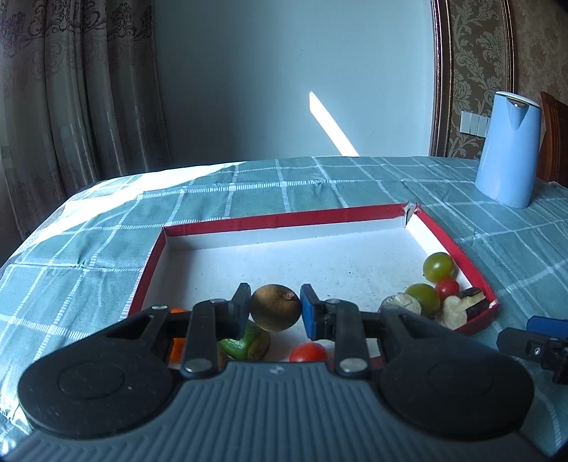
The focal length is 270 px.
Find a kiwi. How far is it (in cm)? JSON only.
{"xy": [276, 307], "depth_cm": 13.2}
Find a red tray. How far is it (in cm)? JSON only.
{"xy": [284, 219], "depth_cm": 30.7}
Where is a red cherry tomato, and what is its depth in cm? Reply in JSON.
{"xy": [446, 289], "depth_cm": 20.1}
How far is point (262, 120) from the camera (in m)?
1.079
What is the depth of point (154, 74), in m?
1.005
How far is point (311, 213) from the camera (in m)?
0.309
